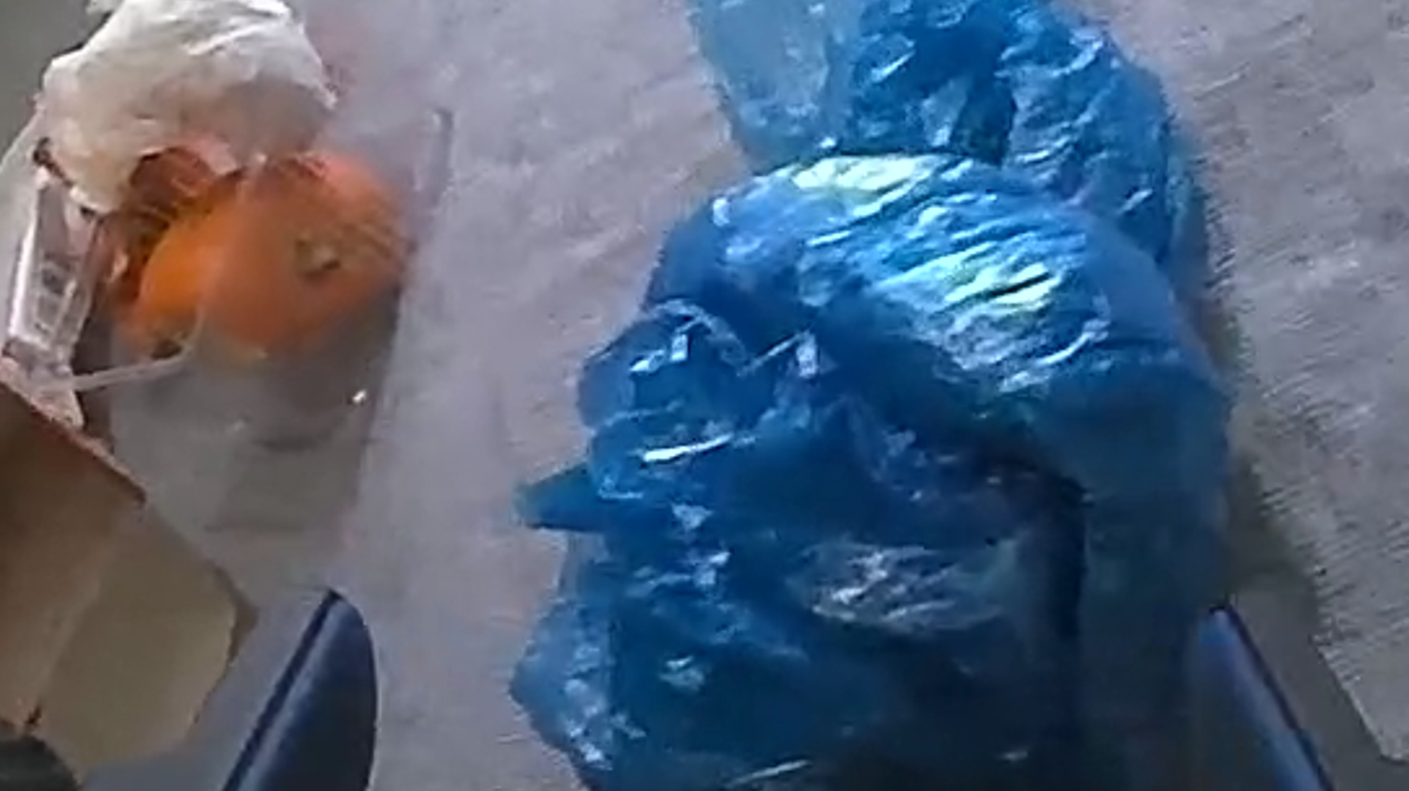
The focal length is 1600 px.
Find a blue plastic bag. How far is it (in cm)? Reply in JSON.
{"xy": [888, 512], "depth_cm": 14.2}
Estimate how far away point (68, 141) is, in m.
0.27
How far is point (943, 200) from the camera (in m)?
0.15
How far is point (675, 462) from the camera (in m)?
0.15
